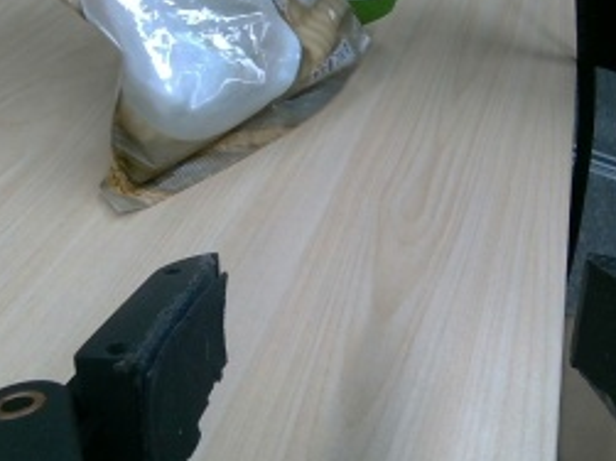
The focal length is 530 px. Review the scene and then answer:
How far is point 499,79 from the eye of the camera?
308 mm

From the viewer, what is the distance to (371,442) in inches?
6.45

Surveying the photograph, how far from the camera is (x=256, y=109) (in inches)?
9.30

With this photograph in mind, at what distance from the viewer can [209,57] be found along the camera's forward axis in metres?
0.22

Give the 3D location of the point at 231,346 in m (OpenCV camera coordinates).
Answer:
(-0.025, 0.040, 0.182)

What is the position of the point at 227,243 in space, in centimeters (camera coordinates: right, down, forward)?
(-3.1, 0.5, 21.1)

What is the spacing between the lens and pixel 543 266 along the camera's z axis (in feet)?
0.71

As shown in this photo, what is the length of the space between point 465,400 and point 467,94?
18.3cm

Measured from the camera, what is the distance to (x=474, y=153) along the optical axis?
26.1cm

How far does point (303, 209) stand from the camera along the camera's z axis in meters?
0.23

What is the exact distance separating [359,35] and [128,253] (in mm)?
168

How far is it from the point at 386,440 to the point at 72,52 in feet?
0.79

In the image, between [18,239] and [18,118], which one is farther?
[18,118]

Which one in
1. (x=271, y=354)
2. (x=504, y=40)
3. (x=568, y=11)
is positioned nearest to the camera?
(x=271, y=354)

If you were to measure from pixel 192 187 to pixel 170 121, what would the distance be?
0.03m

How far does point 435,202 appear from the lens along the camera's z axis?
9.30 inches

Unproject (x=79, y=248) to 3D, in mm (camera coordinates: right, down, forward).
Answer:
(-83, 7, 203)

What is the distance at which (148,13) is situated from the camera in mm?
212

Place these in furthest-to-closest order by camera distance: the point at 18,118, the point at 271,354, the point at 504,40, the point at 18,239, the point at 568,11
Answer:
the point at 568,11 → the point at 504,40 → the point at 18,118 → the point at 18,239 → the point at 271,354

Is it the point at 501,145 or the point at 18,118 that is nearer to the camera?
the point at 18,118

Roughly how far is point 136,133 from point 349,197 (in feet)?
0.29

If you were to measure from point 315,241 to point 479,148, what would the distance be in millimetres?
107

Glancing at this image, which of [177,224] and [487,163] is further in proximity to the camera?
[487,163]
